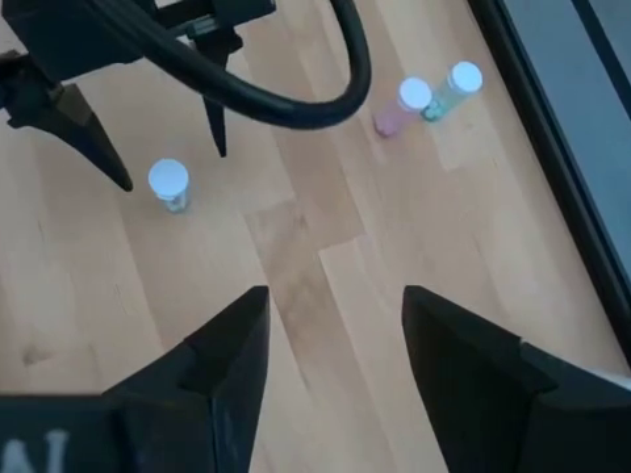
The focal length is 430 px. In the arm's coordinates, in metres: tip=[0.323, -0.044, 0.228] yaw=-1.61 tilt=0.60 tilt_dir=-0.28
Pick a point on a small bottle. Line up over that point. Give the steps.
Small bottle: at (400, 112)
Where the gripper would land: (256, 323)
Gap right in the image ≈ 0.110 m
Gap up in the image ≈ 0.166 m
Image right, in the arm's axes = (cos(yaw), sin(yaw)) = (cos(-1.61), sin(-1.61)) = (-0.039, -0.999)
Image up, in the arm's axes = (-sin(yaw), cos(yaw)) = (0.999, -0.039)
Move = gap right × image right + gap up × image up = 0.110 × (-0.039, -0.999) + 0.166 × (0.999, -0.039) = (0.162, -0.116) m
Goal = tip + move = (0.323, -0.044) + (0.162, -0.116) = (0.485, -0.160) m
Distance to move = √(0.162² + (-0.116)²) = 0.199 m
Lined up before moving (within 0.02 m)? 0.199 ≥ 0.02, so no
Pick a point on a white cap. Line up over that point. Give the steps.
White cap: at (168, 172)
Where the gripper would land: (256, 323)
Gap right in the image ≈ -0.066 m
Gap up in the image ≈ 0.097 m
Image right, in the arm's axes = (cos(yaw), sin(yaw)) = (cos(-1.61), sin(-1.61)) = (-0.039, -0.999)
Image up, in the arm's axes = (-sin(yaw), cos(yaw)) = (0.999, -0.039)
Move = gap right × image right + gap up × image up = -0.066 × (-0.039, -0.999) + 0.097 × (0.999, -0.039) = (0.099, 0.062) m
Goal = tip + move = (0.323, -0.044) + (0.099, 0.062) = (0.422, 0.018) m
Distance to move = √(0.099² + 0.062²) = 0.117 m
Lined up before moving (within 0.02 m)? 0.117 ≥ 0.02, so no
